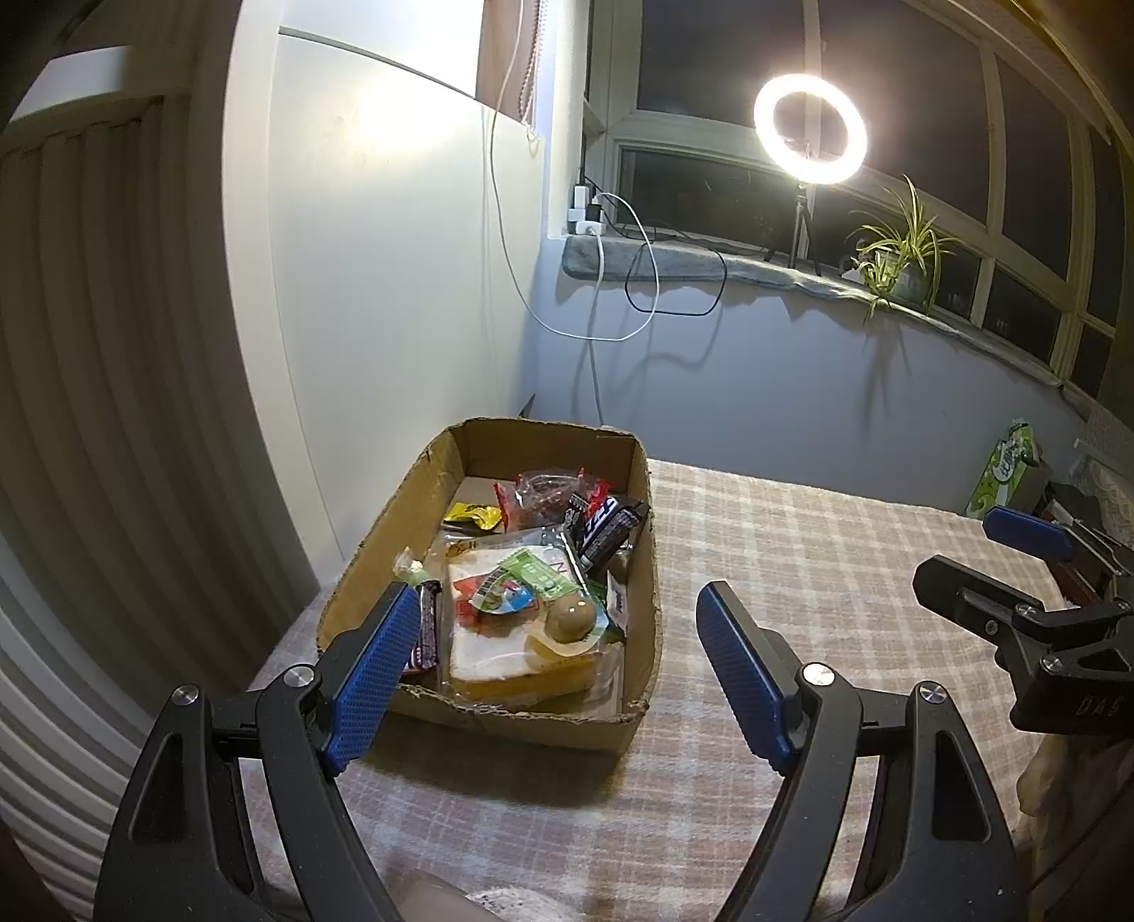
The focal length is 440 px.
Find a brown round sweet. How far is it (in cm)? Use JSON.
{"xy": [571, 619], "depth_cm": 21.9}
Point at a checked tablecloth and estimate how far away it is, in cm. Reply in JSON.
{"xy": [816, 554], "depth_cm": 33.9}
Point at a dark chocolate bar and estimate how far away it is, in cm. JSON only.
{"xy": [610, 529], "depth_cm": 29.0}
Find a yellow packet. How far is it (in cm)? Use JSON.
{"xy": [472, 516], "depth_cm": 33.8}
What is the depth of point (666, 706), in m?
0.226
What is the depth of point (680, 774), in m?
0.188
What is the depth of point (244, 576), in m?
0.326
